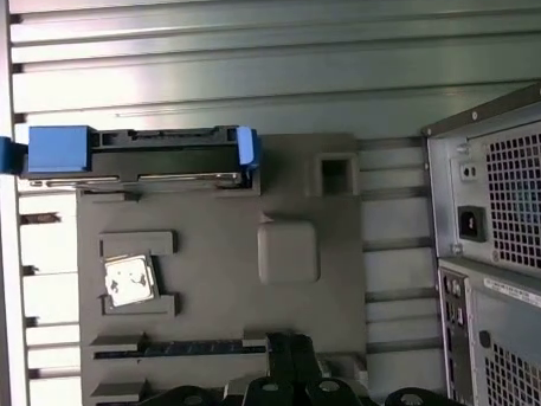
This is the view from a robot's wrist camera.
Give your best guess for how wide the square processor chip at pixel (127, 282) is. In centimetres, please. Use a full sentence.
The estimated width of the square processor chip at pixel (127, 282) is 3.5 centimetres.
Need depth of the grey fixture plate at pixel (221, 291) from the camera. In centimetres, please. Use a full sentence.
The distance between the lens and the grey fixture plate at pixel (221, 291) is 35.6 centimetres.
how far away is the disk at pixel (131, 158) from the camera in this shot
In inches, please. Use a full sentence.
From the viewpoint of this photo, the disk at pixel (131, 158) is 8.3 inches away.
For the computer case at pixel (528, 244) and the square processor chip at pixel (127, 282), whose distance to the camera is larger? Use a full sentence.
Comparing how far the computer case at pixel (528, 244) and the square processor chip at pixel (127, 282) are from the camera, the farther is the square processor chip.
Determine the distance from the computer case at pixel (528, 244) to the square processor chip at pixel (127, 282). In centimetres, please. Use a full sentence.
From the computer case at pixel (528, 244) to the square processor chip at pixel (127, 282) it is 26.4 centimetres.
